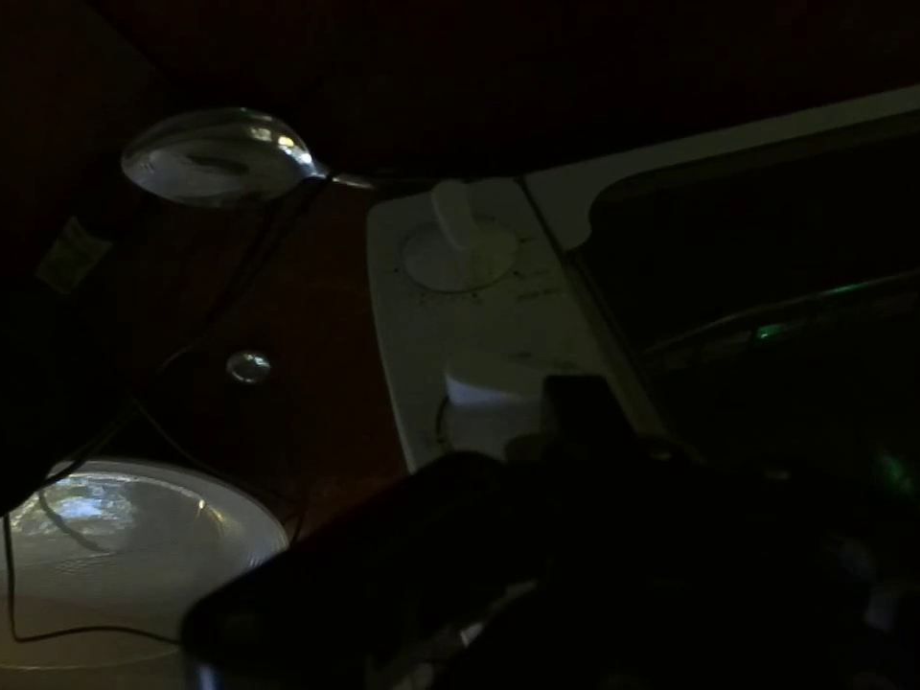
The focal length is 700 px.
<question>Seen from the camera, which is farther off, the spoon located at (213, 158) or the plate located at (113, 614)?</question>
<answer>The plate.</answer>
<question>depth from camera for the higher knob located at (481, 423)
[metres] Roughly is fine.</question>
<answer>0.19 m.</answer>
